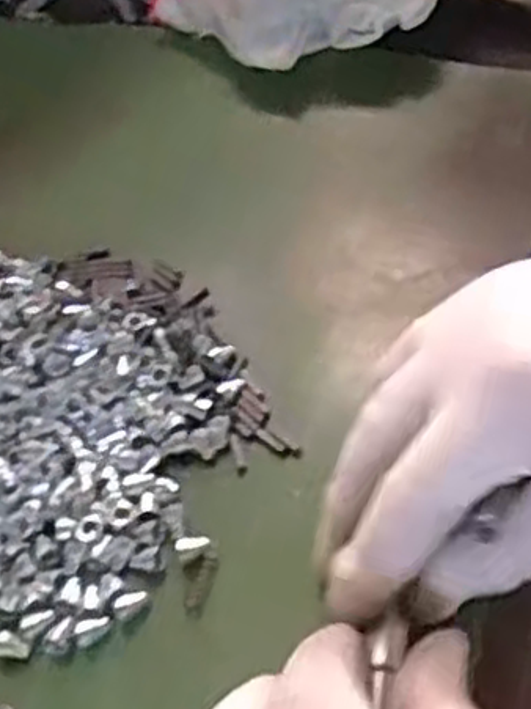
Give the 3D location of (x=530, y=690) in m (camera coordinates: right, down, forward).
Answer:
(0.100, 0.125, 0.404)

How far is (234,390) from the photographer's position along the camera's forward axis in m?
0.35

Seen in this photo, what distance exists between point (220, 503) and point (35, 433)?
0.07 m

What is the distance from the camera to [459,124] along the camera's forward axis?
1.333 feet

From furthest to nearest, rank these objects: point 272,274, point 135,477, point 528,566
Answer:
point 272,274 → point 135,477 → point 528,566

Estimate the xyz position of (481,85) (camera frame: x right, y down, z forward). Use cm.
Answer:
(8.9, -11.0, 40.9)

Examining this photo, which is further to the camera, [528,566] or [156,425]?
[156,425]

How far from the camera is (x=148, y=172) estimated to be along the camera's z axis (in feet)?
1.38

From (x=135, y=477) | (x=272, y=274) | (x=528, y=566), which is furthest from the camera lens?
(x=272, y=274)

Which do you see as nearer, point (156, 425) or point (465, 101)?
point (156, 425)

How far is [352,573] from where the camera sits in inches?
11.33

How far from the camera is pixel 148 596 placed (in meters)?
0.32

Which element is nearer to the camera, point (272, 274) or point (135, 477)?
point (135, 477)

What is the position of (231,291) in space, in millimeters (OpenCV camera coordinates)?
(-13, -24, 391)

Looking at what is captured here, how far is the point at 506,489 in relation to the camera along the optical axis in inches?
10.64

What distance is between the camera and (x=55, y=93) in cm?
45.4

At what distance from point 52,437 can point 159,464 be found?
3.7 centimetres

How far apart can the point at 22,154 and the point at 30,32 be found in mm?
73

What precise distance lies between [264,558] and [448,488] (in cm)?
7.1

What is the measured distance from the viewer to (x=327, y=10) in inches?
16.01

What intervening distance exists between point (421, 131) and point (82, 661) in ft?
0.77

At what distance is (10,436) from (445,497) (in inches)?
6.07

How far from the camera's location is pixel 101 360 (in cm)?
36.1
